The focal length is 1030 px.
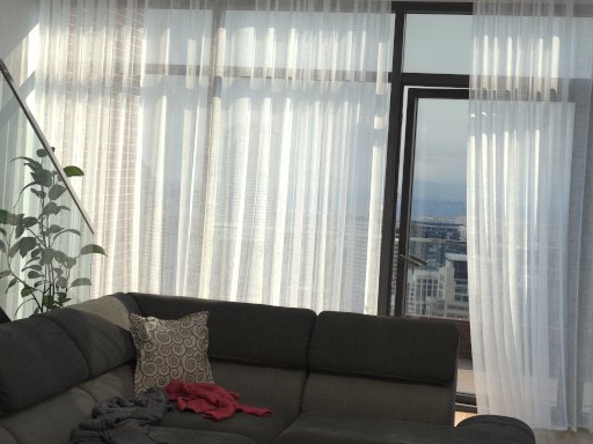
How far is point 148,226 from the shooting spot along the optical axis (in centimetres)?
658

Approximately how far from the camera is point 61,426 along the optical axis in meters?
3.70

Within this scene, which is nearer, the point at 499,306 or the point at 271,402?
the point at 271,402

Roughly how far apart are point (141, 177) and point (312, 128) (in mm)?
1128

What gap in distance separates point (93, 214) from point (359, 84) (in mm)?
1899

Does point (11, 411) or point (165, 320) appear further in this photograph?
point (165, 320)

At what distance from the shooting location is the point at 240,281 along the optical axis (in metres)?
6.39

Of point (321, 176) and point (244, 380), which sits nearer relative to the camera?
point (244, 380)

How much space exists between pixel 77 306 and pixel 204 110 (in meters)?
2.30

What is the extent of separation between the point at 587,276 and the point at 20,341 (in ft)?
11.7

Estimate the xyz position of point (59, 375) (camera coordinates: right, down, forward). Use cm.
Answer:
(-88, 57, 379)

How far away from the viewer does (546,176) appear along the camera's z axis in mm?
5939

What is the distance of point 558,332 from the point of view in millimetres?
5958

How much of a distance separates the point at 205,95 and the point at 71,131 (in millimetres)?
919

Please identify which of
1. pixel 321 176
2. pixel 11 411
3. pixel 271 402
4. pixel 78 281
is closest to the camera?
pixel 11 411

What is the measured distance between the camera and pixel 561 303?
5960 mm

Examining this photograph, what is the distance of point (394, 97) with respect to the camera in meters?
6.38

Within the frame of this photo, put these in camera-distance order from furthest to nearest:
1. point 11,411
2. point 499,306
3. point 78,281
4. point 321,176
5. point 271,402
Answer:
1. point 321,176
2. point 499,306
3. point 78,281
4. point 271,402
5. point 11,411

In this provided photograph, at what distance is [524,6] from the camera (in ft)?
19.5

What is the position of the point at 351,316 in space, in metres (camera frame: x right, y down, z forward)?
(0.25, 0.43, 4.75)

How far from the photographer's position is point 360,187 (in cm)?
620

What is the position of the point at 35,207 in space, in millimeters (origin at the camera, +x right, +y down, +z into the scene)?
(-1131, -62, 4400)

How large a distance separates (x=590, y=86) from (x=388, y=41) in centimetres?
119
